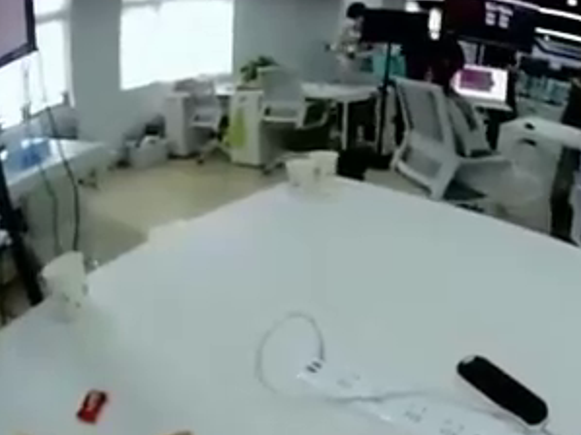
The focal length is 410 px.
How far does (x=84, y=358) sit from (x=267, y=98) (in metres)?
3.448

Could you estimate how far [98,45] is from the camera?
420.6 cm

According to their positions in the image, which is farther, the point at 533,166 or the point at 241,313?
the point at 533,166

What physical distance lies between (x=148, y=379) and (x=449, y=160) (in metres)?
1.634

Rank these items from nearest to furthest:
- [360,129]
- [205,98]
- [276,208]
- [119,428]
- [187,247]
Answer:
[119,428], [187,247], [276,208], [360,129], [205,98]

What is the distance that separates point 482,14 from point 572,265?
2.192 m

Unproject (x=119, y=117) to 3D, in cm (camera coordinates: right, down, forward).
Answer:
(-209.1, -129.3, 462.2)

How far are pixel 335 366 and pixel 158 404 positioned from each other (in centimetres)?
20.9

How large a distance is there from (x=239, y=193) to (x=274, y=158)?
2.501 ft

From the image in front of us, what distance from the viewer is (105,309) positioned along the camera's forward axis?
1.954 ft

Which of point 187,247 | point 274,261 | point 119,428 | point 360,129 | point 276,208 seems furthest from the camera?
point 360,129

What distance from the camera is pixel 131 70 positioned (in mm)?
4575

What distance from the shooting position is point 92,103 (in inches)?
171.59

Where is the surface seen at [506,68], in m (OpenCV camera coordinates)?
(1.324, -1.079, 2.376)

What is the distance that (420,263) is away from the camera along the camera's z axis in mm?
658

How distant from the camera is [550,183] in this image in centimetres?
212.7

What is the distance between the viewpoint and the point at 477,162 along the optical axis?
1.734m

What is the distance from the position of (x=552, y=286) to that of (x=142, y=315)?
65.4 cm

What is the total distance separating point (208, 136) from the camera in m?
4.739

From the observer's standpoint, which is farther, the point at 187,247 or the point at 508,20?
the point at 508,20

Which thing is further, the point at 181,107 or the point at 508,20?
the point at 181,107

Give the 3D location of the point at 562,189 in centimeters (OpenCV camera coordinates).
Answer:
(167.5, -27.0, 221.5)

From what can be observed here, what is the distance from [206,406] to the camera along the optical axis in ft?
1.322
